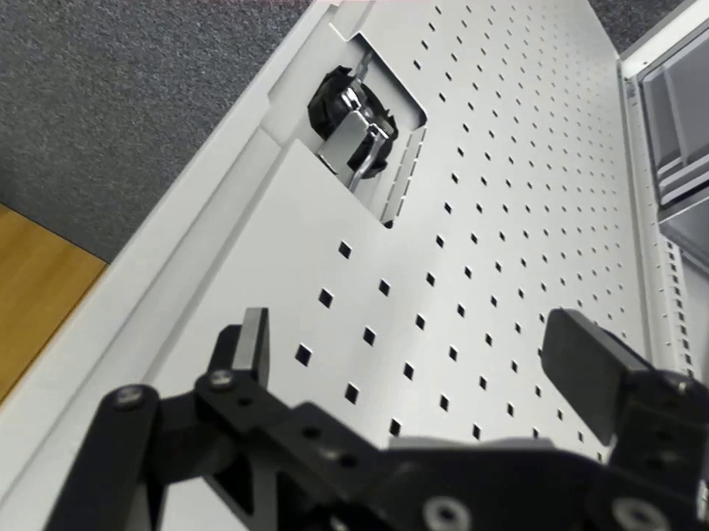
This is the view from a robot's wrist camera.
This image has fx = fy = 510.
**Question:** Which of these two is further from the camera: the point at (430, 342), the point at (215, 110)?
[1] the point at (215, 110)
[2] the point at (430, 342)
**Answer:** 1

**Question:** The point at (499, 71): how much farther than the point at (363, 121)?
[1] 14.9 cm
[2] 9.3 cm
[3] 23.8 cm
**Answer:** 3

**Question:** Which one is farther, camera-wise: the point at (391, 181) or the point at (600, 232)?
[1] the point at (391, 181)
[2] the point at (600, 232)
**Answer:** 2

**Question:** How far would I have to move to get from the point at (499, 71) to the point at (215, 110) in a straight line?
[1] 129.4 cm
[2] 84.4 cm
[3] 198.5 cm
**Answer:** 1

**Question:** How far does the point at (391, 181) sit from the point at (58, 161)?
[1] 390.6 cm
[2] 126.2 cm
[3] 222.0 cm
**Answer:** 3

**Question:** What is the Euclidean distance between the point at (600, 232) and the point at (430, 342)?
[1] 28.1 cm
[2] 44.7 cm
**Answer:** 2

